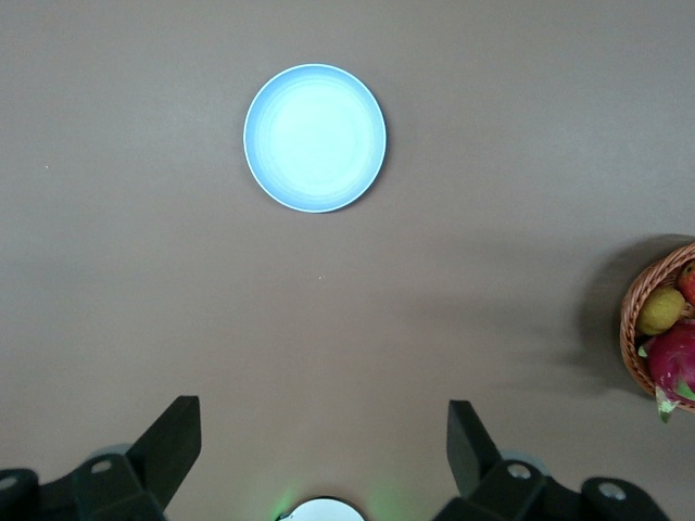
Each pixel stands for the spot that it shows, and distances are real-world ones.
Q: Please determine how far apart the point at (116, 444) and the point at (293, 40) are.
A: 732 mm.
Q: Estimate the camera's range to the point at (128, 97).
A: 616 mm.
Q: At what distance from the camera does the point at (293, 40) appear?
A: 584 mm.
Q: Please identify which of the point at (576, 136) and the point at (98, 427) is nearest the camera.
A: The point at (576, 136).
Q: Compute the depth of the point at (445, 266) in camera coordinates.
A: 632 mm.
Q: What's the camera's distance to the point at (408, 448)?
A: 697 mm.
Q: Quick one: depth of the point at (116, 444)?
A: 739 mm.
